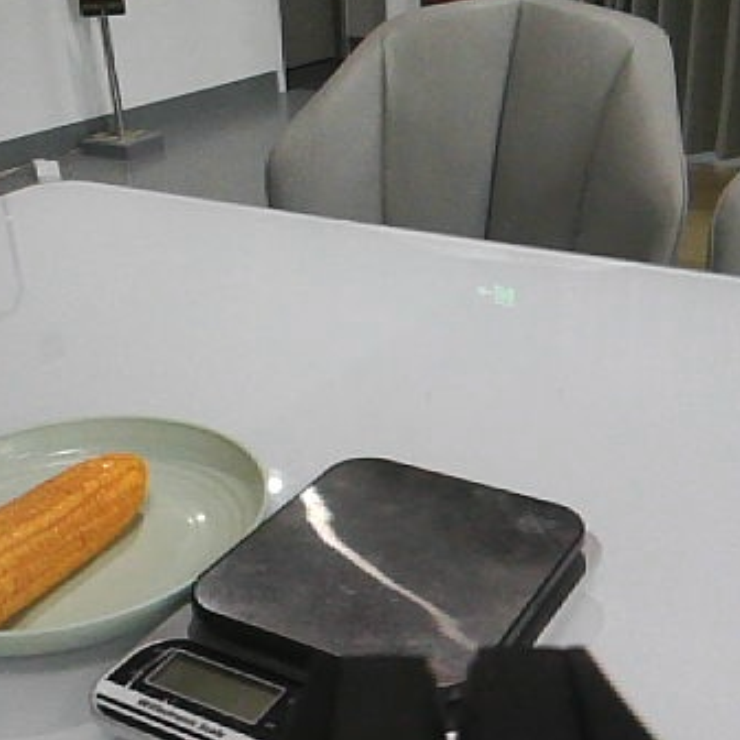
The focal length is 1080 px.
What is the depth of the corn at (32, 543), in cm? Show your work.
Real size ≈ 4.4 cm
Opposite edges: (4, 505), (61, 581)
Size in the image = √((61 − 4)² + (581 − 505)²) = 95 px
Depth = focal length × real size / size in the image = 1080 × 4.4 / 95 = 50.0 cm
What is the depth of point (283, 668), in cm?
43.3
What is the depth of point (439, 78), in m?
1.263
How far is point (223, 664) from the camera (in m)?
0.436
